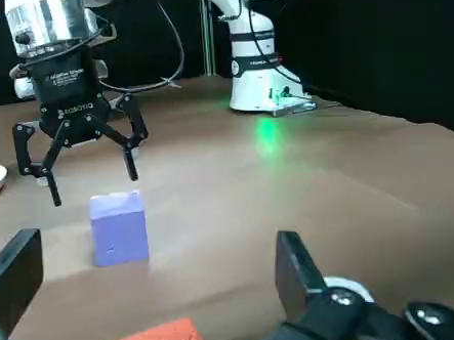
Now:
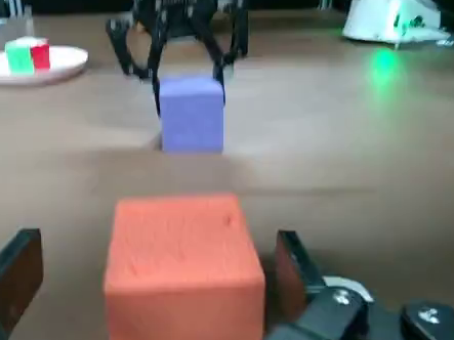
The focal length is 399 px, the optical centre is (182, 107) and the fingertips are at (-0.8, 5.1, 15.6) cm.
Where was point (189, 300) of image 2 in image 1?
out of view
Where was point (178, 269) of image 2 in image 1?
out of view
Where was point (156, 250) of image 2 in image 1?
out of view
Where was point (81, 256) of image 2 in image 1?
out of view
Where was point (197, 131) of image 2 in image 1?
[125, 245]
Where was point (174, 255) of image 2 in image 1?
out of view
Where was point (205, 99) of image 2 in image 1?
[129, 218]
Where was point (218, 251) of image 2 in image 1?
out of view
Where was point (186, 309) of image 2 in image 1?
out of view
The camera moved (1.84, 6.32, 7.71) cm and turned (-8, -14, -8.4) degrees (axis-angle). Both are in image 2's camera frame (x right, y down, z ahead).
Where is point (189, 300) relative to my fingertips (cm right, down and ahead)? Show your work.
Same point in image 1: out of view, so can't triangulate
Depth ≈ 15.2 cm
Right of the camera = (x - centre x) · depth / focal length = (189 - 182) · 15.2 / 399 = 0.3 cm
Down from the camera = (y - centre y) · depth / focal length = (300 - 107) · 15.2 / 399 = 7.4 cm
From the fingertips = (right, down, depth) - fingertips = (0.3, 7.4, 15.2) - (-0.8, 5.1, 15.6) = (1.1, 2.3, -0.4) cm
Between the fingers? no
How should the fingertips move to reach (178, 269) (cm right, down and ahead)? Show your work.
Same point in image 1: out of view, so can't triangulate
Depth ≈ 15.5 cm
Right of the camera = (x - centre x) · depth / focal length = (178 - 182) · 15.5 / 399 = -0.2 cm
Down from the camera = (y - centre y) · depth / focal length = (269 - 107) · 15.5 / 399 = 6.3 cm
From the fingertips = (right, down, depth) - fingertips = (-0.2, 6.3, 15.5) - (-0.8, 5.1, 15.6) = (0.6, 1.2, -0.1) cm
Between the fingers? maybe
